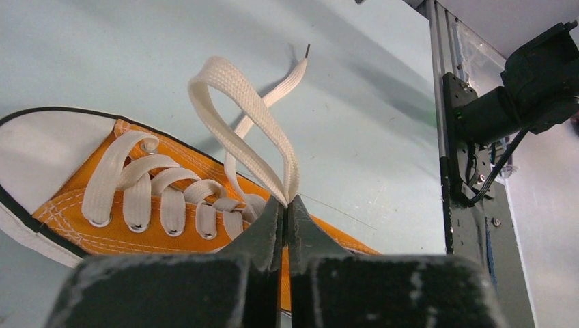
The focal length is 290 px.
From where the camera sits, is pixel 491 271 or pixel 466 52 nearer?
pixel 491 271

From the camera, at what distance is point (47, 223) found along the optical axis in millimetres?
132

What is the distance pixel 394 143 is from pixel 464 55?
0.324m

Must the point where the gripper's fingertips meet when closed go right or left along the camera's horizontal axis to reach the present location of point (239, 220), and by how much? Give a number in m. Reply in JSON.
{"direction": "left", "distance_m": 0.023}

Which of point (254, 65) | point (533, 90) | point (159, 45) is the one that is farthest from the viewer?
point (533, 90)

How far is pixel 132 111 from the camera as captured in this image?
0.687 feet

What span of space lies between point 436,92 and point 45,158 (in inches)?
18.05

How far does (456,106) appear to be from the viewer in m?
0.420

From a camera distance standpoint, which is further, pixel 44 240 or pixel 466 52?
pixel 466 52

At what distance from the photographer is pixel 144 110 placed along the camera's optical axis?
21.4 centimetres

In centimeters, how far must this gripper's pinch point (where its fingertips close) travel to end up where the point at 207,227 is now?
4.2

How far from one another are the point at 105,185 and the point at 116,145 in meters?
0.021

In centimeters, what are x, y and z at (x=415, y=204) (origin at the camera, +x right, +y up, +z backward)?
(13.3, -4.3, -31.4)

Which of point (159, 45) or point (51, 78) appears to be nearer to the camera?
point (51, 78)

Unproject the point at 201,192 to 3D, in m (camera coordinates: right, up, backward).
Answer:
(-0.047, -0.014, -0.153)

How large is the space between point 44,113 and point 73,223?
60mm

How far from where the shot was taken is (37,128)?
0.462 feet

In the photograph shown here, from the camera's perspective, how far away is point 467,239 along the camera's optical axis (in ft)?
1.078

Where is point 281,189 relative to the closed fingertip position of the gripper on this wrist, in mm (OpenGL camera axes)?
(-2, 8, 29)

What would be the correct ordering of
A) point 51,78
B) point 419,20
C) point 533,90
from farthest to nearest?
point 419,20
point 533,90
point 51,78

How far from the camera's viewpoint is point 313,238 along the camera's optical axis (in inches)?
3.47

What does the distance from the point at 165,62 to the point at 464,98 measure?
1.379 feet

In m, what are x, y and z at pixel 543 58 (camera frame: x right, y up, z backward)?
(0.267, 0.113, -0.308)

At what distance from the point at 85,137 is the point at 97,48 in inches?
4.15

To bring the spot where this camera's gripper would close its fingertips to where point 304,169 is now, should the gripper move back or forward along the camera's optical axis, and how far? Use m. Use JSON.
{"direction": "forward", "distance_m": 0.113}

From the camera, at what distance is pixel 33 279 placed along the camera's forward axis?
0.151 meters

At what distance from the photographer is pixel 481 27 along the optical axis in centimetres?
59.2
